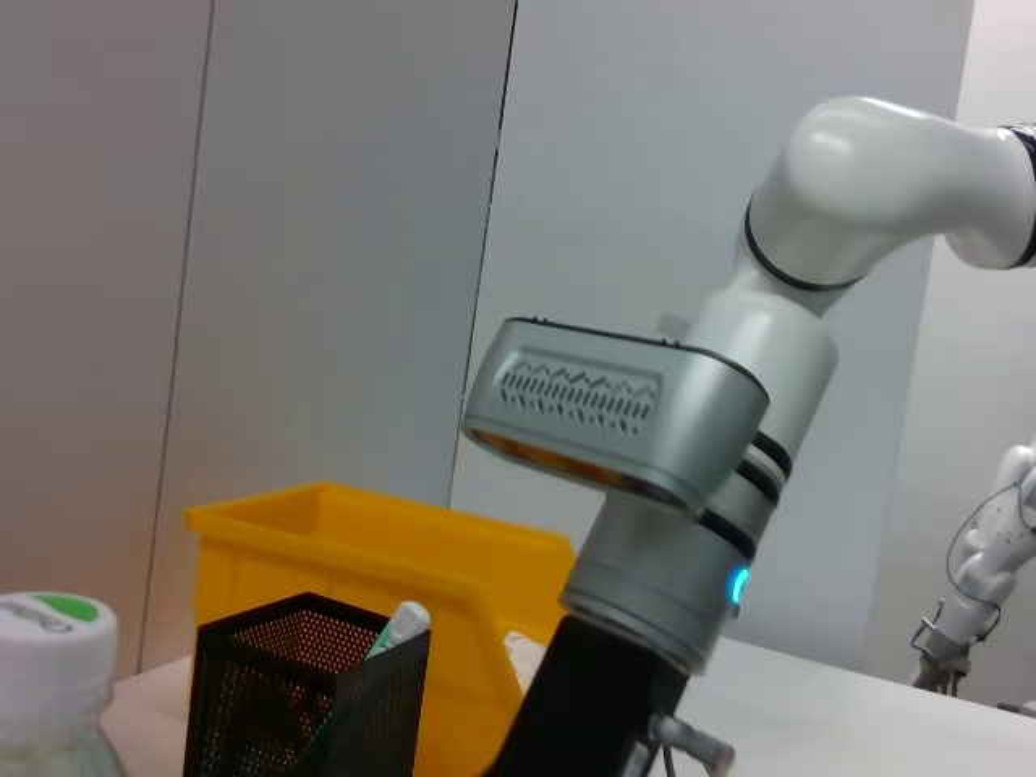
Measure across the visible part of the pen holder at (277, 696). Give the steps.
Physical span ≈ 9.7 cm
Edge pixels: (191, 685), (424, 685)
Span in the image = 424 - 191 = 233 px
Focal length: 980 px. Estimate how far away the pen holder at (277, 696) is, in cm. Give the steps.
Distance from the camera = focal length × physical span / span in the image = 980 × 9.7 / 233 = 40.8 cm
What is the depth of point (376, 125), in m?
0.76
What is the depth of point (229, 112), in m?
0.61
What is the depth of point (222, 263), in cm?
62.7
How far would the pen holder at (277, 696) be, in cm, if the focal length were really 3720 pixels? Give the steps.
Distance from the camera = focal length × physical span / span in the image = 3720 × 9.7 / 233 = 154.9 cm
